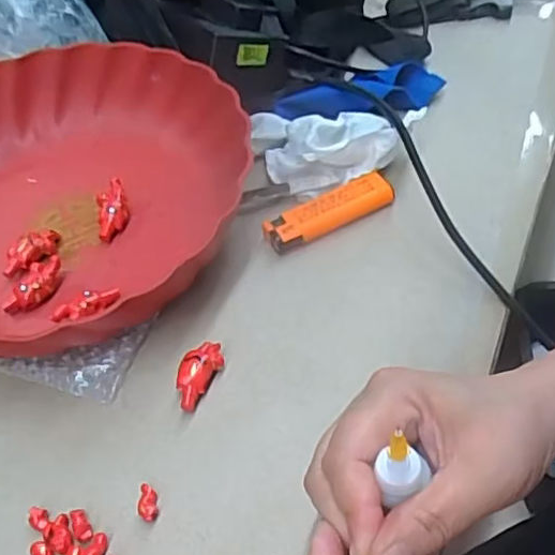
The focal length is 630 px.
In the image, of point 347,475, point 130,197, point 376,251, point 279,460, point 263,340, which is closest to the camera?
point 347,475

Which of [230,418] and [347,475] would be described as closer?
[347,475]

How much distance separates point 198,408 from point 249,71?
253 mm

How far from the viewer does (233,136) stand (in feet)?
1.39

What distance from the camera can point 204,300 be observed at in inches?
14.86

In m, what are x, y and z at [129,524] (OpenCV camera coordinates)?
(-0.071, 0.117, 0.281)

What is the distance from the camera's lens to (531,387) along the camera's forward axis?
0.839ft

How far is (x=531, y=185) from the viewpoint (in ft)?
1.37

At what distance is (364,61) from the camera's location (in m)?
0.53

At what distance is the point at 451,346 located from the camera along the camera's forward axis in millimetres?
343

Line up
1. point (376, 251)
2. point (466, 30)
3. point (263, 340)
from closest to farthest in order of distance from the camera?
point (263, 340), point (376, 251), point (466, 30)

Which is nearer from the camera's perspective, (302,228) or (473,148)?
(302,228)

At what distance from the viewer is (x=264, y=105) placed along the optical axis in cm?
47.9

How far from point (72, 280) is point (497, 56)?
1.160ft

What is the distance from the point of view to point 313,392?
321mm

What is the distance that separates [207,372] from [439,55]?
32.1cm

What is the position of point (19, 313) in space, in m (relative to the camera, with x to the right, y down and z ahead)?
(-0.153, 0.023, 0.375)

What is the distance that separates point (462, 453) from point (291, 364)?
0.411 ft

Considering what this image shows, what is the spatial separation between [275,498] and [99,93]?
0.33 meters

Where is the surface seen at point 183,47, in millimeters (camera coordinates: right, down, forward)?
(-63, -146, 454)

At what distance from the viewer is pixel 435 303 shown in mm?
360

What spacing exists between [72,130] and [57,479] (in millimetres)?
271

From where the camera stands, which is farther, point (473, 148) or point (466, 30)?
point (466, 30)
